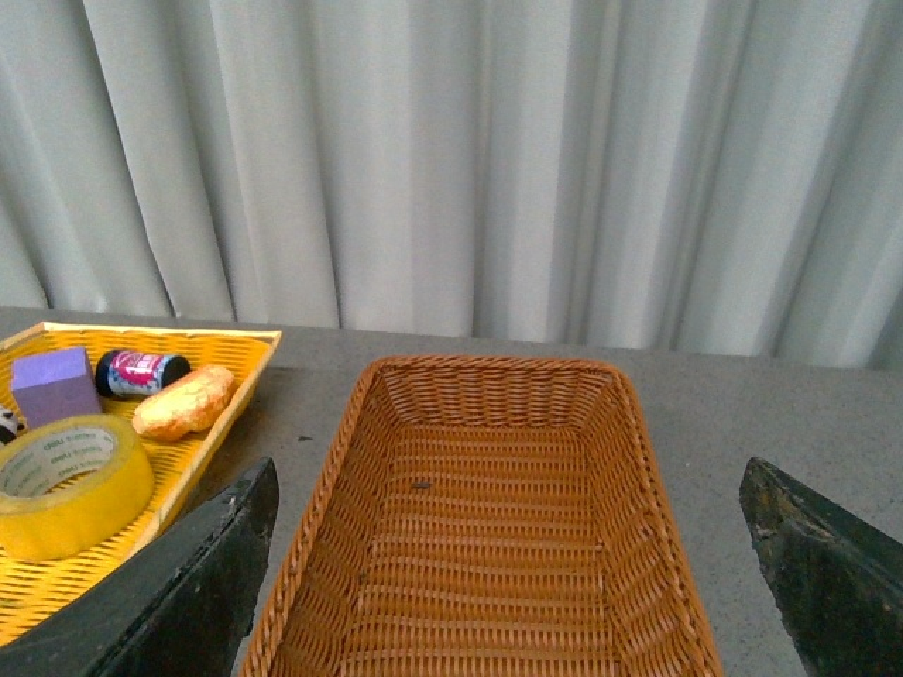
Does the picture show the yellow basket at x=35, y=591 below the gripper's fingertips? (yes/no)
Yes.
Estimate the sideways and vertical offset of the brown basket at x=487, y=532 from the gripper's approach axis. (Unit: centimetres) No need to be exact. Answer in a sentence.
The gripper should go 2 cm to the right and 27 cm down.
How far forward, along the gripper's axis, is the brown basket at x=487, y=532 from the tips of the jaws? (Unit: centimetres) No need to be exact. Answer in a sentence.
To be level with the brown basket at x=487, y=532, the gripper must still advance 22 cm.
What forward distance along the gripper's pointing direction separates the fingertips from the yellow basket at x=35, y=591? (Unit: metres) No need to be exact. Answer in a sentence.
The axial distance from the jaws to the yellow basket at x=35, y=591 is 0.18 m.
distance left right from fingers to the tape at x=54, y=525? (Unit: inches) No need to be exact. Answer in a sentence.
The lateral move that lines the hand up with the tape at x=54, y=525 is 12 in to the left.
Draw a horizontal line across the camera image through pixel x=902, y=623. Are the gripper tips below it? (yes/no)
No.
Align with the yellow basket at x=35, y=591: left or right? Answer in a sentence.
For alignment with the yellow basket at x=35, y=591, the direction of travel is left.
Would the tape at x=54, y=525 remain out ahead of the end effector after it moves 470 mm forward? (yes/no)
No.
